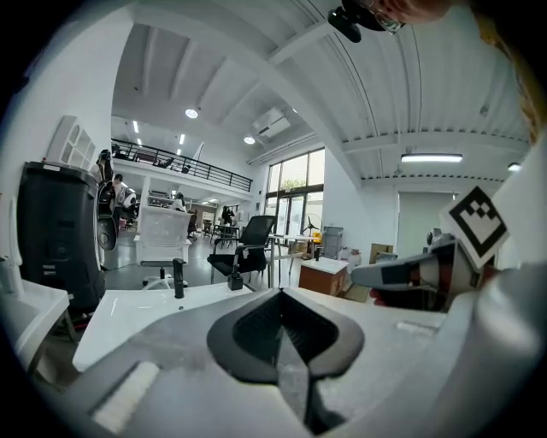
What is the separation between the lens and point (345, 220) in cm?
354.3

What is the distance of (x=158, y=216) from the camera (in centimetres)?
85.2

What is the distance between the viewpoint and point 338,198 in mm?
3750

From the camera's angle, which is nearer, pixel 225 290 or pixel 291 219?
pixel 225 290

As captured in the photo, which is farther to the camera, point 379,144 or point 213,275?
point 379,144

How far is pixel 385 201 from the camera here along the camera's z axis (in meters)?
2.849

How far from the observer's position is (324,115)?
1.430 meters

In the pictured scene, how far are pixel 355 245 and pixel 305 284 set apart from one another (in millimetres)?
2721

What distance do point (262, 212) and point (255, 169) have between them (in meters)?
2.467

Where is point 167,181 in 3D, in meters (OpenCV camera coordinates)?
(-4.534, -1.675, 4.238)

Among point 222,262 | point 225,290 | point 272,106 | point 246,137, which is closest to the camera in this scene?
point 225,290

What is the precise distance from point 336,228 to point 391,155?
91.08 inches

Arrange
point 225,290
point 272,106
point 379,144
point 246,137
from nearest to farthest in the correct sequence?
1. point 225,290
2. point 379,144
3. point 272,106
4. point 246,137

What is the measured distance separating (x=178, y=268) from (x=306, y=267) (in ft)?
3.953

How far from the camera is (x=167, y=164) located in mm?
4196

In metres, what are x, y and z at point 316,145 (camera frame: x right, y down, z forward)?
(1.481, -2.886, 4.336)

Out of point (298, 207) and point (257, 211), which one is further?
point (257, 211)

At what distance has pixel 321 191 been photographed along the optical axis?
14.083 ft

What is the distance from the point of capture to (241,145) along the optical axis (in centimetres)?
581.0

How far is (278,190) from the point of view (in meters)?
5.743

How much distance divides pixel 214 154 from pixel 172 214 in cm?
566.0

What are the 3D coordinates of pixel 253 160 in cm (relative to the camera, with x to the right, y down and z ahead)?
(-119.8, -311.7, 605.5)

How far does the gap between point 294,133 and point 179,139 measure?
488.0 cm
